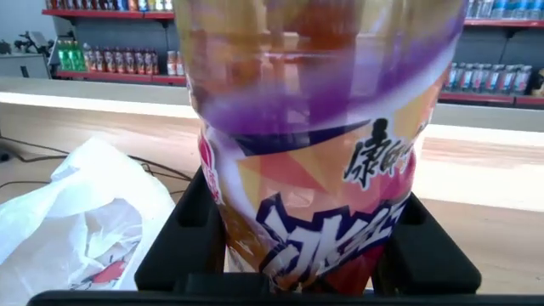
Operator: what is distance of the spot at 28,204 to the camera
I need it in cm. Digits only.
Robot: 33.5
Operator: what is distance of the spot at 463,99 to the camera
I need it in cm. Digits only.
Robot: 155.2
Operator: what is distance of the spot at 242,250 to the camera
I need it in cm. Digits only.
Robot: 8.1
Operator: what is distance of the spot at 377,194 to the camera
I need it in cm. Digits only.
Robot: 6.7
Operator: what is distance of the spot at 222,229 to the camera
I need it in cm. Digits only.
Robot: 8.5
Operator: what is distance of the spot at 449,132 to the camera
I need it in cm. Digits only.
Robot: 35.0
